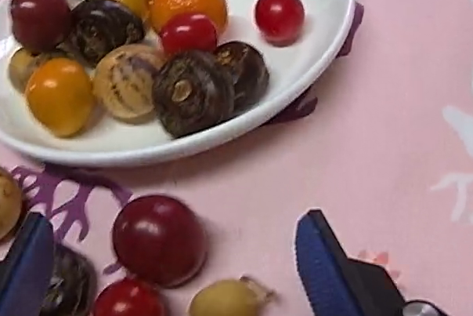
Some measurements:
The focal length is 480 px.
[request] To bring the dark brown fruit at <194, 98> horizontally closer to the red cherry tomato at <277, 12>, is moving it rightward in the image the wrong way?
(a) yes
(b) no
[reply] (b) no
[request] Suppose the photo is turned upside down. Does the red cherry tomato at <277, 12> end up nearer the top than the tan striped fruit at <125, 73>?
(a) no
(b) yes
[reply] (a) no
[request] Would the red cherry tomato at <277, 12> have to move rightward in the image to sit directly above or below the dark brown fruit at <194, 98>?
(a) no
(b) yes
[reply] (a) no
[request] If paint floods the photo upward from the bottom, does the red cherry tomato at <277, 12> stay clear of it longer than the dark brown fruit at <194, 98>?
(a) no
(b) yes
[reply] (b) yes
